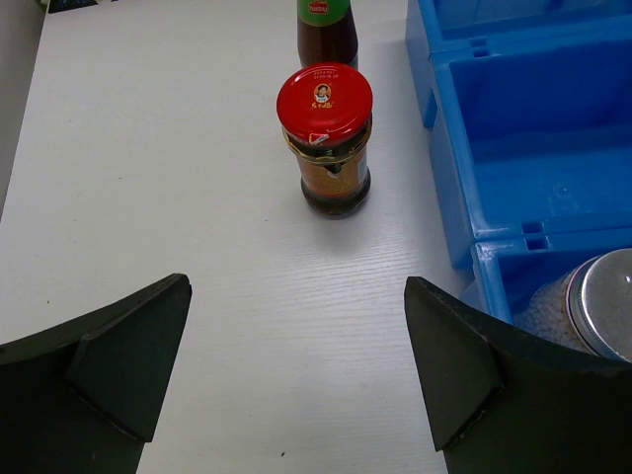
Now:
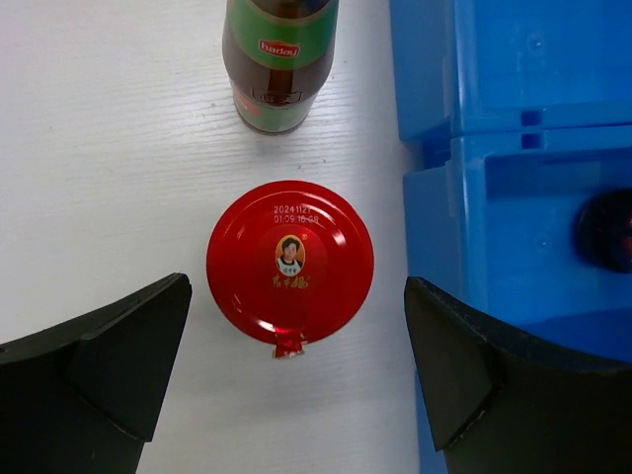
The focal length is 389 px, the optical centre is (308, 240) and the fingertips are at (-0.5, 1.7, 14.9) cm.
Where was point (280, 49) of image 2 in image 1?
[319, 7]
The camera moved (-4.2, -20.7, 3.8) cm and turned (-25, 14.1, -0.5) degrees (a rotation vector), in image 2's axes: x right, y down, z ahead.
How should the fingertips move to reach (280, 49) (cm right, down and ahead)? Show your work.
Same point in image 1: (319, 7)
Lens distortion: small
With the camera's turn undone = (319, 7) rotated by (25, -14.1, 0.5) degrees = (204, -351)
Disparity in y = -351 - 49 = -400 px
Pixels from centre = -351 - 240 = -591 px
Depth = (focal length * move down - pixels from centre * move ahead) / disparity = (389 * (-20.7) - (-591) * 3.8) / (-400) = (-8052.3 - (-2245.8)) / (-400) = -5806.5 / (-400) = 14.5 cm
Right of the camera = (x - centre x) * depth / focal length = (280 - 308) * 14.5 / 389 = -1.0 cm
Down from the camera = (y - centre y) * depth / focal length = (49 - 240) * 14.5 / 389 = -7.1 cm
Offset = (right, down, depth) - fingertips = (-1.0, -7.1, 14.5) - (-0.5, 1.7, 14.9) = (-0.5, -8.8, -0.4) cm
Would the fingertips close on that exact spot? no
